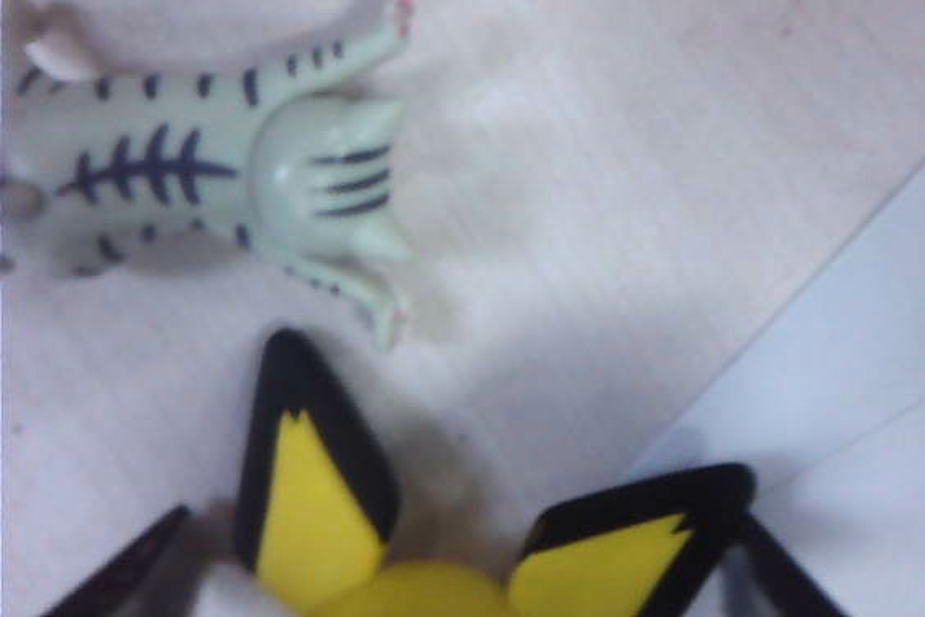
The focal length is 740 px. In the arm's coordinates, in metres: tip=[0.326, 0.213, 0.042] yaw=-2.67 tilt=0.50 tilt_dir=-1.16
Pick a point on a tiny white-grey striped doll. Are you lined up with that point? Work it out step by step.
Tiny white-grey striped doll: at (214, 158)
Where the gripper would land: (468, 485)
Offset right in the picture ≈ -0.029 m
Offset up in the picture ≈ 0.045 m
Picture right, in the arm's axes = (cos(yaw), sin(yaw)) = (cos(-2.67), sin(-2.67)) = (-0.891, -0.454)
Picture up, in the arm's axes = (-sin(yaw), cos(yaw)) = (0.454, -0.891)
Move = offset right × picture right + offset up × picture up = -0.029 × (-0.891, -0.454) + 0.045 × (0.454, -0.891) = (0.046, -0.027) m
Goal = tip + move = (0.326, 0.213) + (0.046, -0.027) = (0.372, 0.186) m
Distance to move = √(0.046² + (-0.027)²) = 0.053 m
Lined up (within 0.02 m)? 0.053 ≥ 0.02, so no
